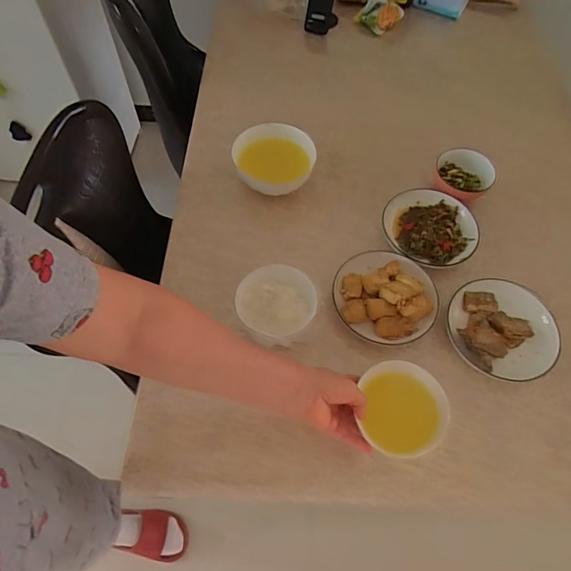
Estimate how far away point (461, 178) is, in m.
0.786
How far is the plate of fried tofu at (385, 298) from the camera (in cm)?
70.1
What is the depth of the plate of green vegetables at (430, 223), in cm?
78.5
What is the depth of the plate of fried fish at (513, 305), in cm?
68.5
